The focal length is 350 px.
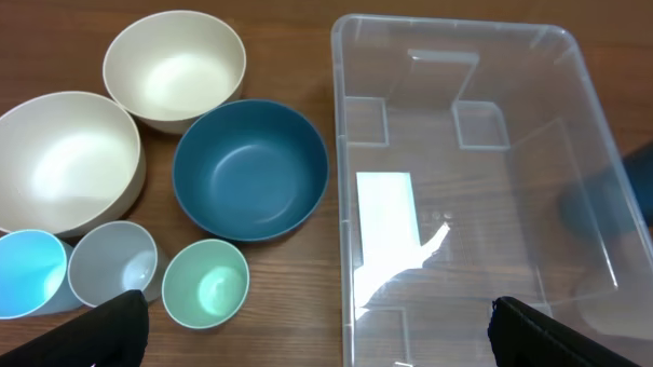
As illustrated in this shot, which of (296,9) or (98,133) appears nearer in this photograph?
(98,133)

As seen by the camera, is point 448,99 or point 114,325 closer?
point 114,325

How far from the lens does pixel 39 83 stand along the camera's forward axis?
18.51 inches

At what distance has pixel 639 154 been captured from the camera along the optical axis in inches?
13.95

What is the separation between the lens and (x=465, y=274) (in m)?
0.42

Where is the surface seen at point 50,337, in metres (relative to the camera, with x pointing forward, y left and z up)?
(0.066, 0.053, -0.029)

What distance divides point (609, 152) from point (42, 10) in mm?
761

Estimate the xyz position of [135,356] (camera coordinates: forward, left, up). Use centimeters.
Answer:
(8.9, 4.9, -4.5)

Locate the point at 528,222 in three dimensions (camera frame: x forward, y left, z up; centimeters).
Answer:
(45.2, -26.0, -5.1)

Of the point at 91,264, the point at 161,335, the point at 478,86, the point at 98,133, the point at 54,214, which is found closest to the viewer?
the point at 91,264

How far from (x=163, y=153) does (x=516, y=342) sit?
450 mm

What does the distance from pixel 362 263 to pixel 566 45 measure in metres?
0.34

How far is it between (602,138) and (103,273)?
20.40 inches

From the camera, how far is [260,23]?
0.55m

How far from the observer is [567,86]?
15.38 inches

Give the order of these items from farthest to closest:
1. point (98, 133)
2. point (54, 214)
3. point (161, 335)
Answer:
point (98, 133)
point (54, 214)
point (161, 335)

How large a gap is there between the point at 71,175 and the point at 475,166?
0.52 metres

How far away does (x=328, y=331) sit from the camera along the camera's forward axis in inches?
15.05

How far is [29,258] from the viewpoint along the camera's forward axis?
0.34 metres

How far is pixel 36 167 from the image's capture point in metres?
0.41

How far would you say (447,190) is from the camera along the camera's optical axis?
18.01 inches

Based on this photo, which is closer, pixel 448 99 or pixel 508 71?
pixel 508 71

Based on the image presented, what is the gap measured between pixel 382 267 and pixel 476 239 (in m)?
0.13
